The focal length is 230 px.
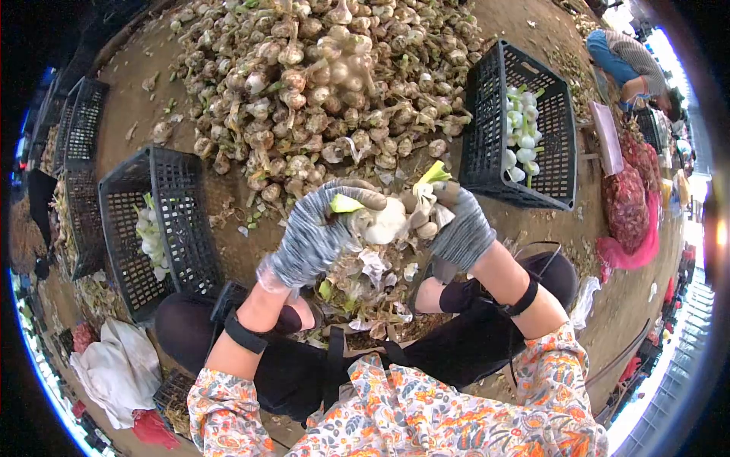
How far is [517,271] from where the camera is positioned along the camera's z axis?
25.1 cm

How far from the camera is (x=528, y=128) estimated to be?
0.55 m

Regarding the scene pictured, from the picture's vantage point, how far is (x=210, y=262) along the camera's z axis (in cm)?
56.9

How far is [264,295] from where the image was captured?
230 millimetres

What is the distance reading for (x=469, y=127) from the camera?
61.7cm

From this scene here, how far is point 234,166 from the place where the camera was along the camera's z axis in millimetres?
599

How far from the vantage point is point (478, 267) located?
270 mm

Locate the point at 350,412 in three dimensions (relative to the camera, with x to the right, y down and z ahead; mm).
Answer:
(-17, 225, 228)

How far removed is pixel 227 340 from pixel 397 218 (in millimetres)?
246

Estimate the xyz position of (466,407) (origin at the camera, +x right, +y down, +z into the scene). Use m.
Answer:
(0.120, 0.205, 0.197)

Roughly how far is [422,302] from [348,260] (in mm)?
223

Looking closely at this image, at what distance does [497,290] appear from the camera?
0.862 feet

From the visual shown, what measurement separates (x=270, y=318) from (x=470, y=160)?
0.64 metres

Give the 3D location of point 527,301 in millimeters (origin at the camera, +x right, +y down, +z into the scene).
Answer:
(219, 93, 247)

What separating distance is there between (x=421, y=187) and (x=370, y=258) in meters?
0.36

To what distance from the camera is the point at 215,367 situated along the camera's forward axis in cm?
21.3

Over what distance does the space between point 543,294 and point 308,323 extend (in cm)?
51.8
